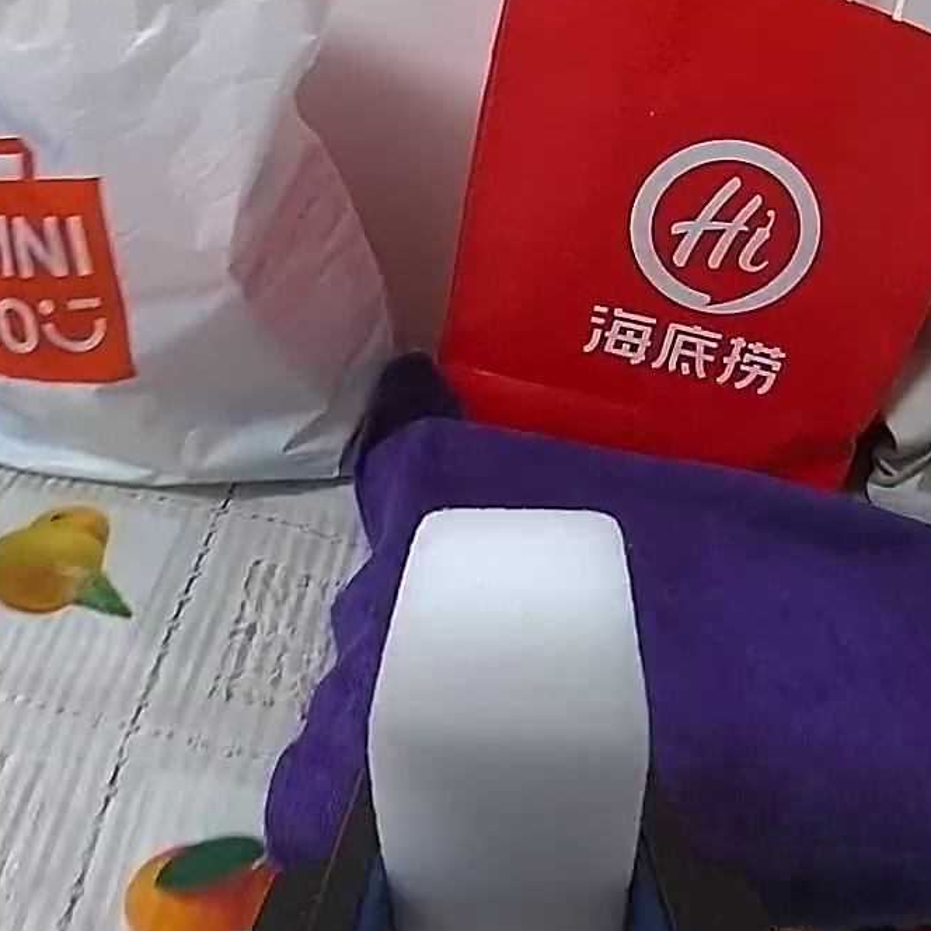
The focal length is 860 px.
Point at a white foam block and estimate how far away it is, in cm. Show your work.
Pixel: (509, 693)
Endpoints: (373, 794), (642, 794)
Size in the image = 642 - 373 = 269 px
True size: about 3.0 cm
Depth = focal length * true size / size in the image = 860 * 3.0 / 269 = 9.6 cm
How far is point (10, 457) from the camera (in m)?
0.363
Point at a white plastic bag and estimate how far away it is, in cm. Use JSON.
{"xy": [128, 269], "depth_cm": 27.1}
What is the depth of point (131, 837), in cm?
27.1
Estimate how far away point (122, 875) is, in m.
0.261
